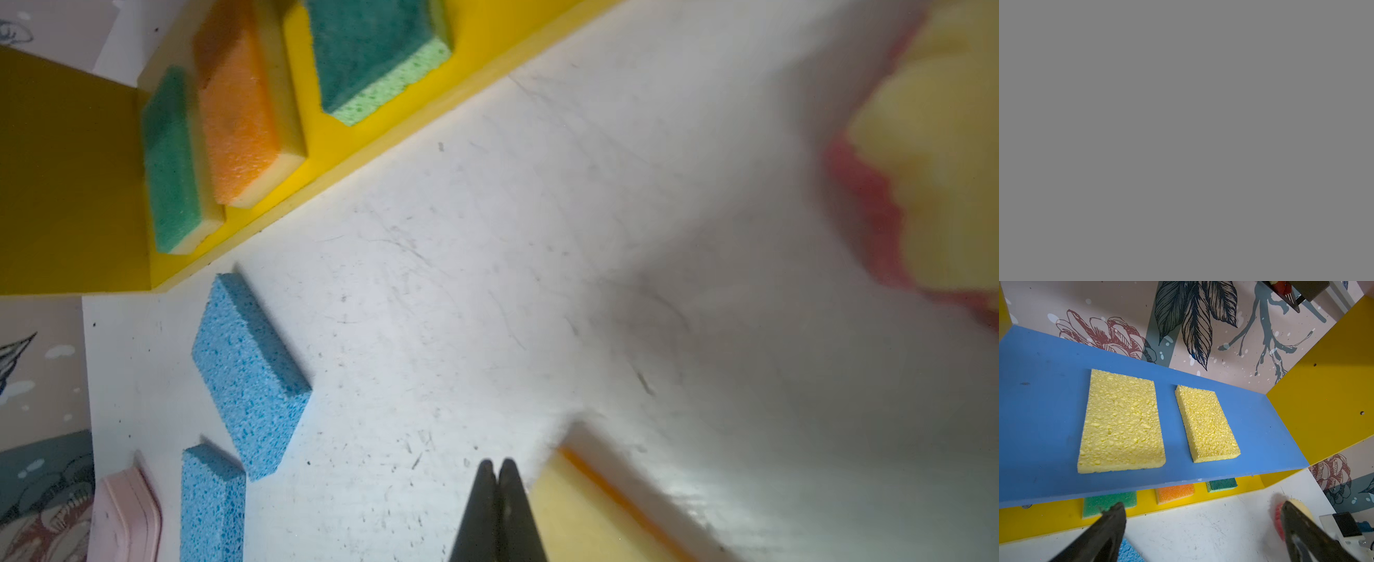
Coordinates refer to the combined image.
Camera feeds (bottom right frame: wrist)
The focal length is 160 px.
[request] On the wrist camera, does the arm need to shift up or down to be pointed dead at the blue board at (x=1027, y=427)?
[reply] up
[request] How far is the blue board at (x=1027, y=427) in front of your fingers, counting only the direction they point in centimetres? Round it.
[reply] 6
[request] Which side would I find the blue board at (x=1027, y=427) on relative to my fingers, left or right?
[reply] left
